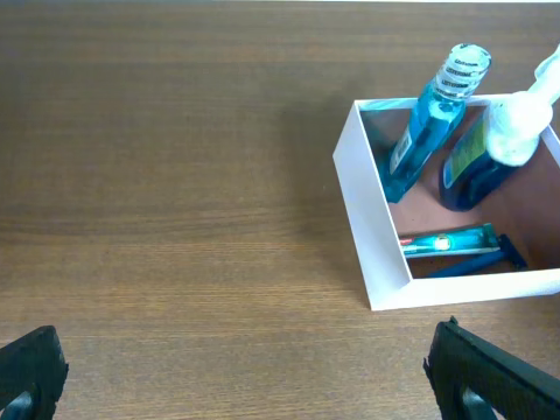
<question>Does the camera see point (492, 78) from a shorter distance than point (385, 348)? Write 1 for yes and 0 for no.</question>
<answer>0</answer>
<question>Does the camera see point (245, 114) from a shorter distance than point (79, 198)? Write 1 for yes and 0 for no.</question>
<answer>0</answer>
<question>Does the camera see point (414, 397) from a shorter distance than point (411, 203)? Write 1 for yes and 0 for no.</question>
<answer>1</answer>
